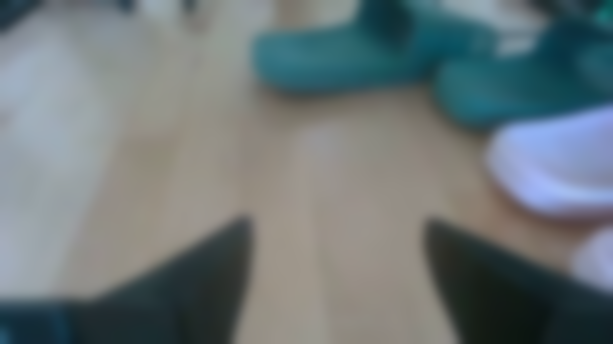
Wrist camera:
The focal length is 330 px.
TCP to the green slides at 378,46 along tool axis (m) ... 0.25
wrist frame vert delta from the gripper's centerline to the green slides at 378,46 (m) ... up 0.07
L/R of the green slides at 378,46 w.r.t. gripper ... right
